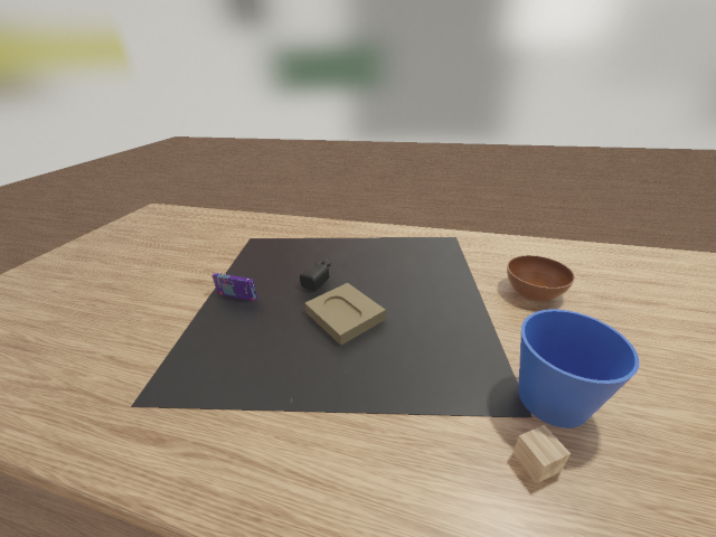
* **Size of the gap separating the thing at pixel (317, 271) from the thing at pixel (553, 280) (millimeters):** 266
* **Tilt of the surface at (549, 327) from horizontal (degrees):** 80
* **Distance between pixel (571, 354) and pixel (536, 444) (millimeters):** 115
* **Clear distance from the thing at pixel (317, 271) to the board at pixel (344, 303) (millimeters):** 31
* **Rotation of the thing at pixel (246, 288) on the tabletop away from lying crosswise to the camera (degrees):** 19
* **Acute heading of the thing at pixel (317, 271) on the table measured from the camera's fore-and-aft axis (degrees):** 30
